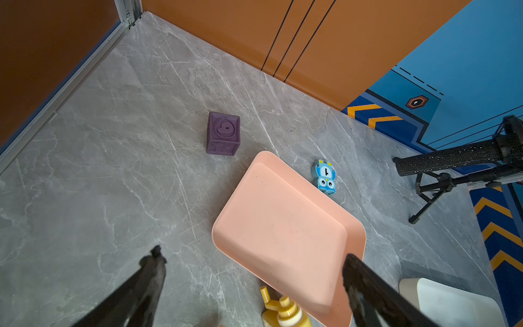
width of the dark purple cube in scene - 5.7 centimeters.
